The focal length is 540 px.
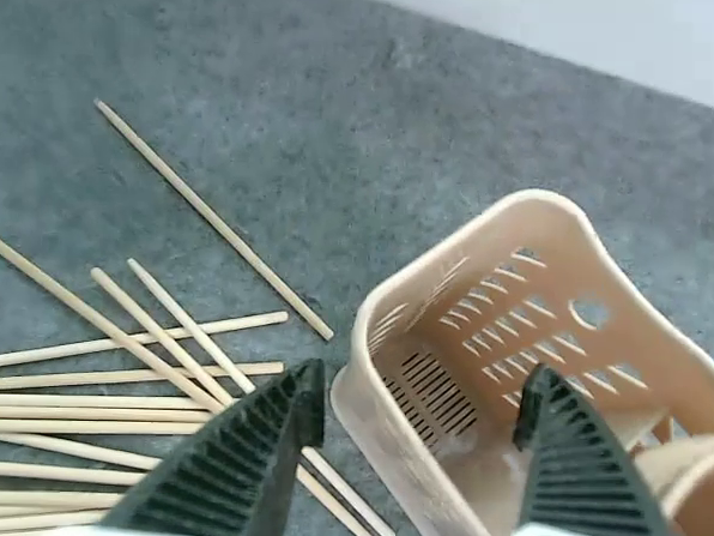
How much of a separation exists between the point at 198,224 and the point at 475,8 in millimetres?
235

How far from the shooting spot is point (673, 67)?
373 millimetres

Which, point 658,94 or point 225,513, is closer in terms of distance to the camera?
point 225,513

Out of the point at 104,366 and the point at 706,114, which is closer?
the point at 104,366

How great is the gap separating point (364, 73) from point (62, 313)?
23.0cm

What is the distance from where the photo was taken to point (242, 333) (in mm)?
291

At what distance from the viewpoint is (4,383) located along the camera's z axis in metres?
0.26

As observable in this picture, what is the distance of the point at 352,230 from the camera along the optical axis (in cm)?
31.7

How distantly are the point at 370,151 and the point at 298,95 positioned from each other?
0.06 meters

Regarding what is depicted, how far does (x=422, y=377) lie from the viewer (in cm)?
28.9

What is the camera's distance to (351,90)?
35.0cm

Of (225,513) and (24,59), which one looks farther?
(24,59)

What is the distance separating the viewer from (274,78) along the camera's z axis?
0.35 meters

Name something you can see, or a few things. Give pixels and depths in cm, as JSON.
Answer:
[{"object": "beige slotted basket", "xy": [467, 343], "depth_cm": 27.0}]

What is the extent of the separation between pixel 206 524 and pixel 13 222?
10.98 inches

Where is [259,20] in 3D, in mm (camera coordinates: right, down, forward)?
(-64, -162, 358)

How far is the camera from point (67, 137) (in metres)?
0.32

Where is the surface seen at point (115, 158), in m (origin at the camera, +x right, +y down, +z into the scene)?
(-0.140, -0.063, 0.313)
